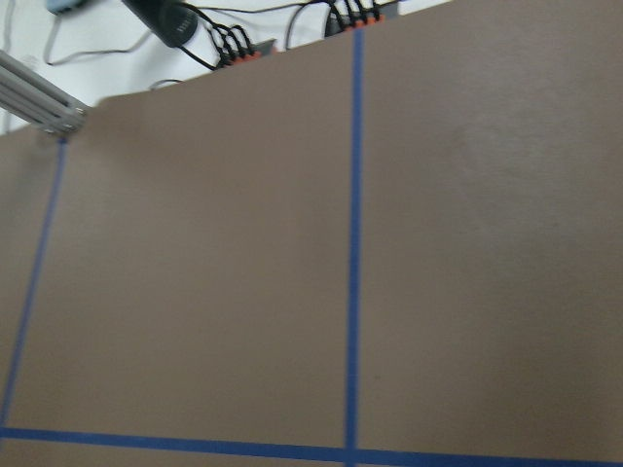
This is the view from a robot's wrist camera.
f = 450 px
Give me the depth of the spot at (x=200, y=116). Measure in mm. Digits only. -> 453
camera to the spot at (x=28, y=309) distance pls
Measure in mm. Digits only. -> 452
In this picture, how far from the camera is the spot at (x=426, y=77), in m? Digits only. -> 0.386
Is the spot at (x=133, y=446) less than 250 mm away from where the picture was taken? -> no
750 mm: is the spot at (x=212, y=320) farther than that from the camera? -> no
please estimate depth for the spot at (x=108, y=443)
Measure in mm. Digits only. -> 383
